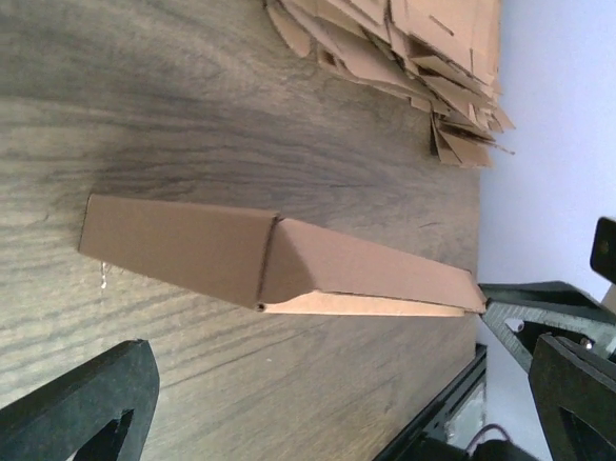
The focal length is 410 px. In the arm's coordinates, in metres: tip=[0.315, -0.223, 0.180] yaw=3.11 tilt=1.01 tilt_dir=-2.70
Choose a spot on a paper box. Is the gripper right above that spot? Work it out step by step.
Paper box: at (258, 260)
Going straight down, the gripper lands at: (50, 279)
Offset right in the image ≈ 0.015 m
Offset up in the image ≈ 0.017 m
Image right, in the arm's axes = (cos(yaw), sin(yaw)) = (cos(3.11), sin(3.11)) = (-1.000, 0.032)
Image up, in the arm's axes = (-sin(yaw), cos(yaw)) = (-0.032, -1.000)
Move = offset right × image right + offset up × image up = 0.015 × (-1.000, 0.032) + 0.017 × (-0.032, -1.000) = (-0.016, -0.017) m
Target = tip + move = (0.315, -0.223) + (-0.016, -0.017) = (0.299, -0.240) m
Length of the move = √((-0.016)² + (-0.017)²) = 0.023 m
Lined up (within 0.02 m)? 0.023 ≥ 0.02, so no
